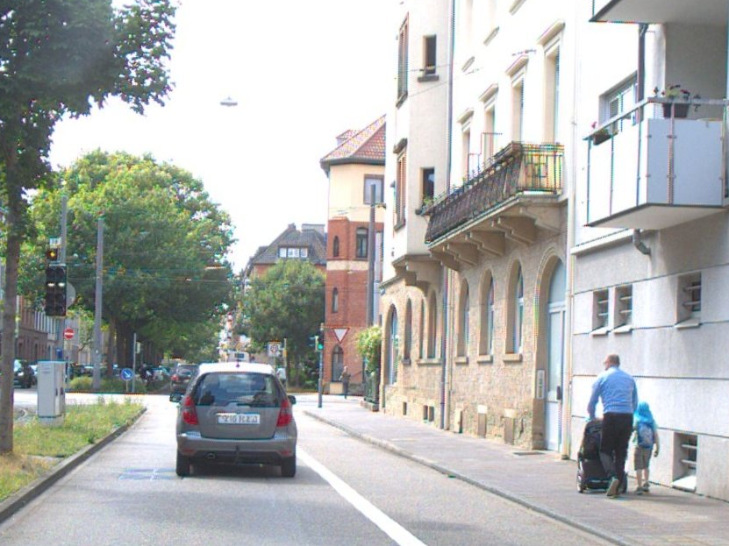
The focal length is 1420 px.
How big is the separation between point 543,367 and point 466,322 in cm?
893

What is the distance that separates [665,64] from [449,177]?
17.2m

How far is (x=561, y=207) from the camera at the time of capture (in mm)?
26554

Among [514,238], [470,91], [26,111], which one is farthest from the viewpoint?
[470,91]

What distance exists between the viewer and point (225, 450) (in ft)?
64.2

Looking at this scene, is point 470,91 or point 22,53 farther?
point 470,91

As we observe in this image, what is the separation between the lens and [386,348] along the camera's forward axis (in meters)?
52.0

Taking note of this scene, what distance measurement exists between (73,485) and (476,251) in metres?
18.3

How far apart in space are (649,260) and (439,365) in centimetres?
1875

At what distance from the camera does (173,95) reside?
767 inches

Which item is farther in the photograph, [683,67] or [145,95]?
[683,67]

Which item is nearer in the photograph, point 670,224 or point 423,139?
point 670,224

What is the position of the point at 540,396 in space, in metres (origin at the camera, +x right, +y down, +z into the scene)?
(3.45, 2.32, 28.15)

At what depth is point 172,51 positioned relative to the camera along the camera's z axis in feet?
63.3

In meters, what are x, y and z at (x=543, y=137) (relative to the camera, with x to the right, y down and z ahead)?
(3.48, -2.51, 28.20)

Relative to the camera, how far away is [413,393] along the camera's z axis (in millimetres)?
44221

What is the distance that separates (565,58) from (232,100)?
59.7ft

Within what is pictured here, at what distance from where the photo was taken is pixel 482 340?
3403cm

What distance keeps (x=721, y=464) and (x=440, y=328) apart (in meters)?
21.9

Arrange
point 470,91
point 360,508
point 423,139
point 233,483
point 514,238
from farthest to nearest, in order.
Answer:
1. point 423,139
2. point 470,91
3. point 514,238
4. point 233,483
5. point 360,508

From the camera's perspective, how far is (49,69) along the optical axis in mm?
19904

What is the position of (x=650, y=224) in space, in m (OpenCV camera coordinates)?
(4.04, -0.64, 20.47)

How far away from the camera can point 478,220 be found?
30312mm
